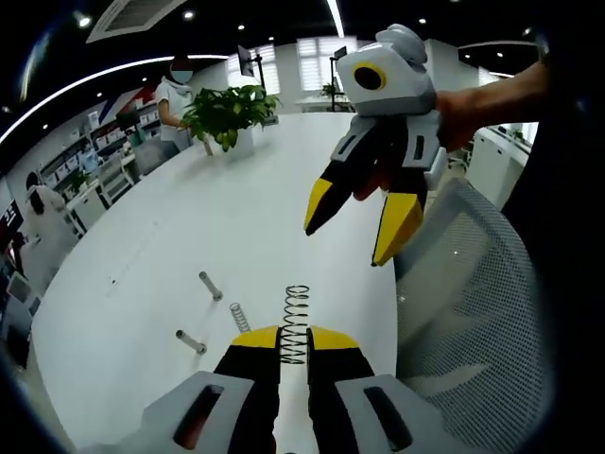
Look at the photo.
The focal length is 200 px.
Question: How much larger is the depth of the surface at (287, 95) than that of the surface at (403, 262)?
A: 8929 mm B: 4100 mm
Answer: B: 4100 mm

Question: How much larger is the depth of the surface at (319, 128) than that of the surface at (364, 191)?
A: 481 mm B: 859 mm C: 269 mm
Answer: B: 859 mm

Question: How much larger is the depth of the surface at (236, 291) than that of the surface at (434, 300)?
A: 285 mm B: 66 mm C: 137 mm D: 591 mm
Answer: B: 66 mm

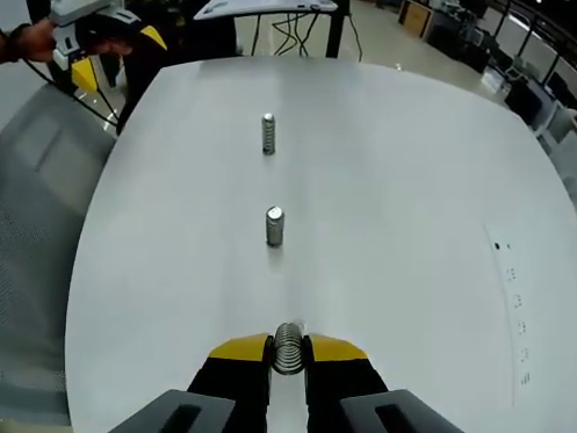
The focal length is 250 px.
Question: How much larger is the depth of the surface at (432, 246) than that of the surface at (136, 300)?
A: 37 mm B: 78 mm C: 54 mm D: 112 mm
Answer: C: 54 mm

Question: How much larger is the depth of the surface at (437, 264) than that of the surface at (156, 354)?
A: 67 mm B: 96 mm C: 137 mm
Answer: A: 67 mm

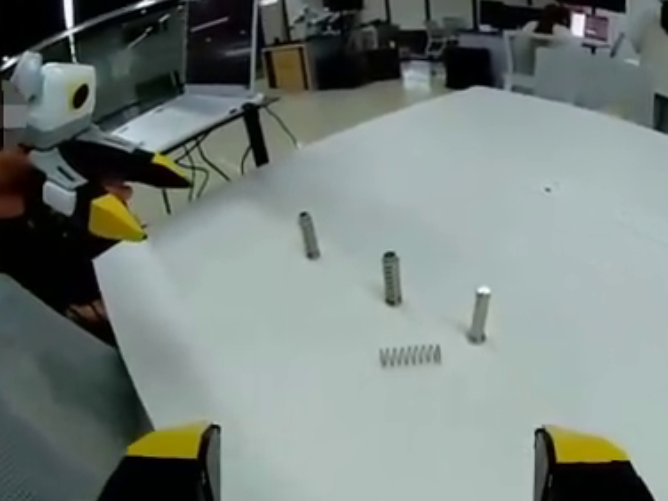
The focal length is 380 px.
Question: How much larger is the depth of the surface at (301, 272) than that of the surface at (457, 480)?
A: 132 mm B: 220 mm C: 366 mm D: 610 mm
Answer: B: 220 mm

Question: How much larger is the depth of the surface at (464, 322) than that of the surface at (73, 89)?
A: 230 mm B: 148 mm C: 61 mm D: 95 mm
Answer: D: 95 mm

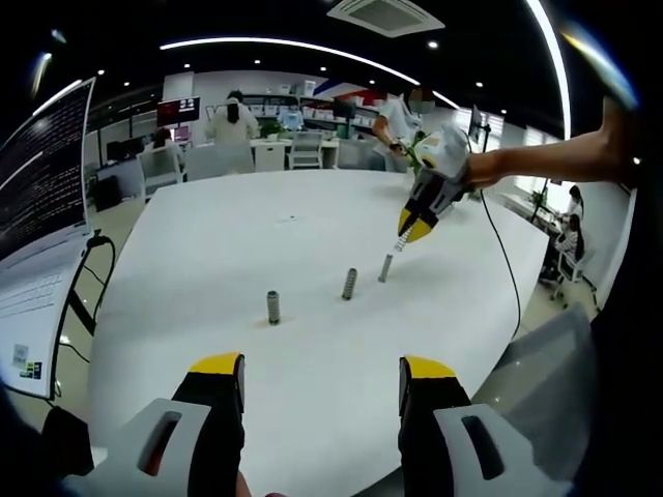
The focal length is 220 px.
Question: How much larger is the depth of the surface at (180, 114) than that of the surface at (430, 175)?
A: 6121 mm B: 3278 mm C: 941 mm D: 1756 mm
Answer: D: 1756 mm

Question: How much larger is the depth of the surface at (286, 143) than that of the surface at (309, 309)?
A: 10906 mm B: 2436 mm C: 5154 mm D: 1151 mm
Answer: B: 2436 mm

